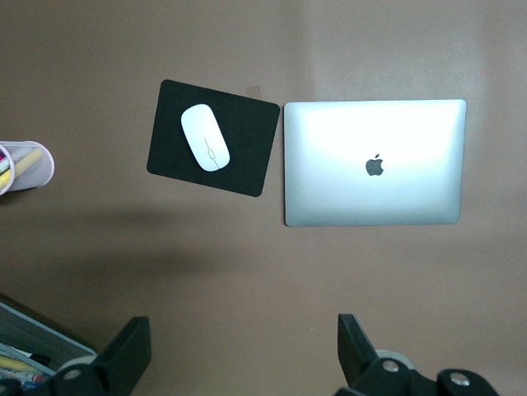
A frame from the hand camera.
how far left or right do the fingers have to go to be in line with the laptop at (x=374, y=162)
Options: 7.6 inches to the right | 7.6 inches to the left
7.6 inches to the right
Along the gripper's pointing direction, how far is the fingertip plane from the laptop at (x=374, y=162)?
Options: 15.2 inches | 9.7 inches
15.2 inches
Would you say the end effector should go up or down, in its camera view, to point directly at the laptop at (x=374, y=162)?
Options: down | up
up
